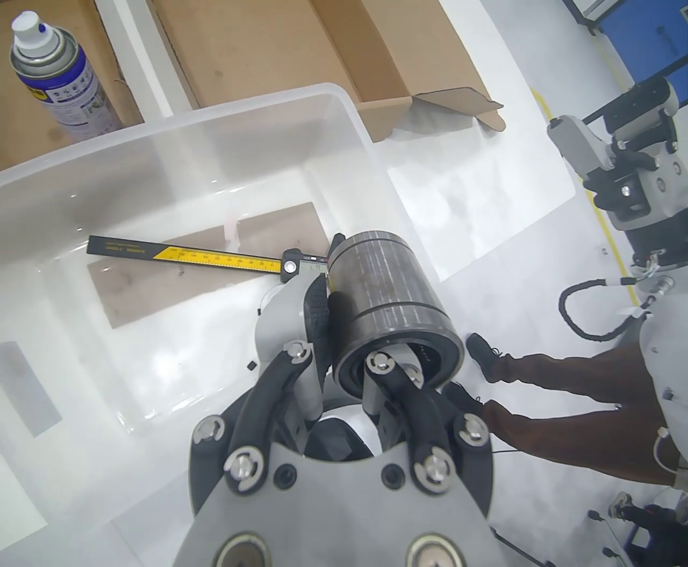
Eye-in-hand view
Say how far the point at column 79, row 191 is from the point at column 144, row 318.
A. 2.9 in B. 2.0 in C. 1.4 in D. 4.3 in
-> D.
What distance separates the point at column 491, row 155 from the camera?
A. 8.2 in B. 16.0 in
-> B.
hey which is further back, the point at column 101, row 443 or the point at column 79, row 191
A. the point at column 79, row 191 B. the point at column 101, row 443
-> B.
